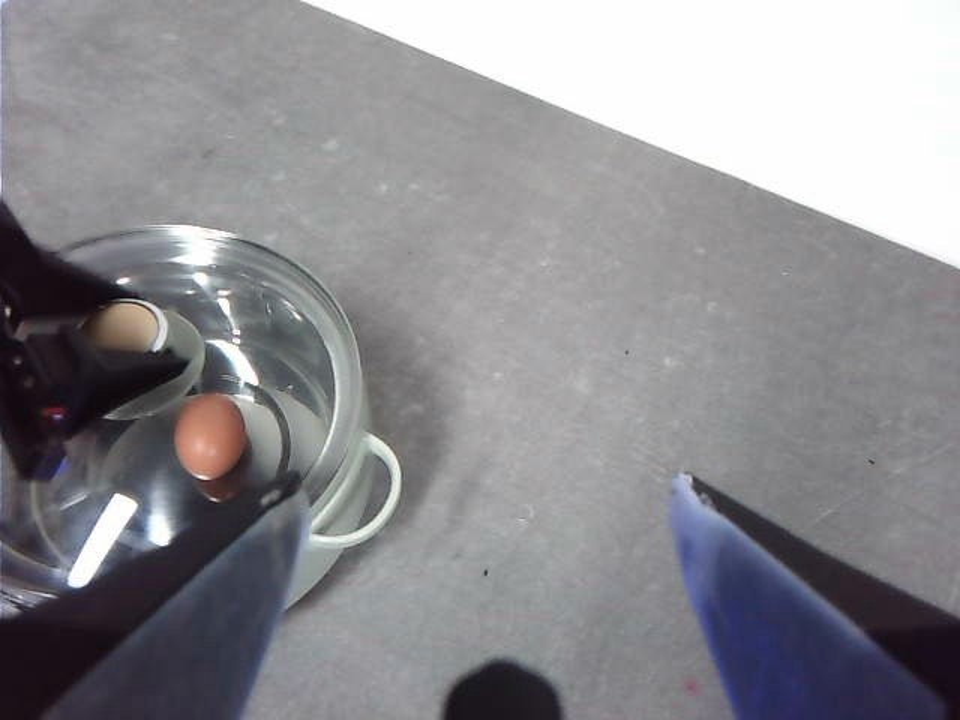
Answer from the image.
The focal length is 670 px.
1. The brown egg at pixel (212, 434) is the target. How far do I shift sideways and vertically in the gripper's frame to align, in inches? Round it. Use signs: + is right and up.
-7, -5
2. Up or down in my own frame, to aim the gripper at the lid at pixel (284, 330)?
down
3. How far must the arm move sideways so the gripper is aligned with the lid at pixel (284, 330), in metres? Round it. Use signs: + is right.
-0.14
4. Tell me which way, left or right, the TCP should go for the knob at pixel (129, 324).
left
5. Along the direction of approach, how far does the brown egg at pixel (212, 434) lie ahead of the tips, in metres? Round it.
0.27
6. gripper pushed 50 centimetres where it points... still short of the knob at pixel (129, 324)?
nope
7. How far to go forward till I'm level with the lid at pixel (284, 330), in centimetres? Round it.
33
